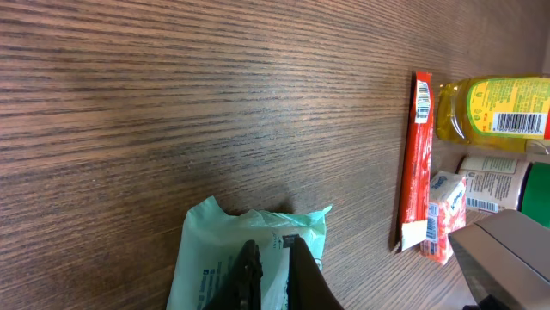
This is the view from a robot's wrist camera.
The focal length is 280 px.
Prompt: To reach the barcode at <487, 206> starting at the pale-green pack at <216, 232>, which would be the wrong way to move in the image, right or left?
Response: left

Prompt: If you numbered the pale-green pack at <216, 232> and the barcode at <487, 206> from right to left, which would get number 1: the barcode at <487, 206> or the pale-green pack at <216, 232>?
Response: the barcode

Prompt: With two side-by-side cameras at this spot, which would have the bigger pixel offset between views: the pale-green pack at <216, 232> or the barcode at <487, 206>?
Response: the pale-green pack

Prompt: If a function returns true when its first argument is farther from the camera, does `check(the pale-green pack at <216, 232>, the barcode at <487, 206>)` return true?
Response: no

